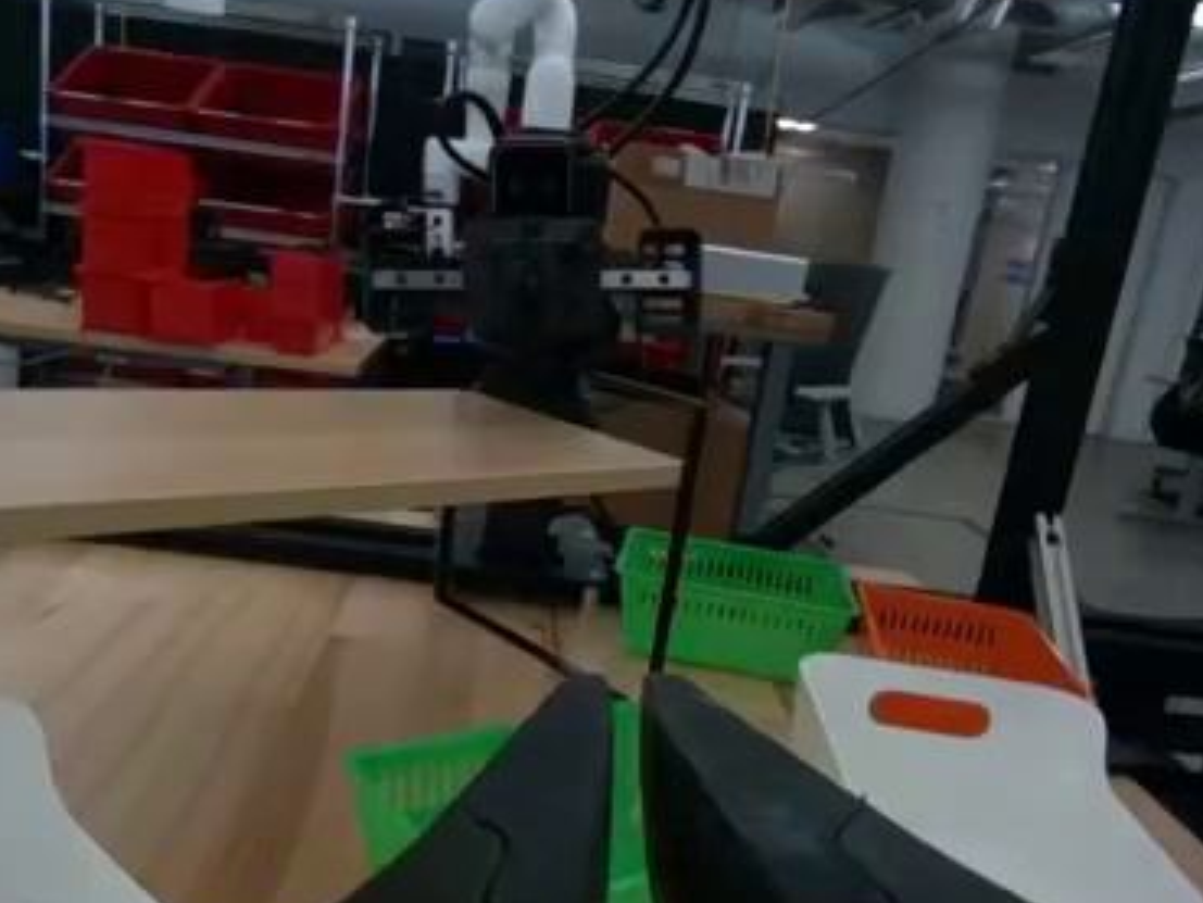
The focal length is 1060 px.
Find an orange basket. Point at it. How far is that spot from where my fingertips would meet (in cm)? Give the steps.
Where the fingertips would meet: at (643, 732), depth ≈ 11.0 cm
Orange basket: at (947, 634), depth ≈ 66.7 cm
Forward = object depth - fingertip depth = 66.7 - 11.0 = 55.7 cm
Right of the fingertips ≈ 24.4 cm
Down from the fingertips ≈ 3.5 cm
Total distance = √(forward² + right² + down²) = √(55.7² + 24.4² + 3.5²) = 60.9 cm
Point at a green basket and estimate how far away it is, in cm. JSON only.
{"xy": [767, 604], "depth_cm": 66.4}
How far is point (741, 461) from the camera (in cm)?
244.0
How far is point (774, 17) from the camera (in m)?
4.61
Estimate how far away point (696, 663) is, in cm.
68.4
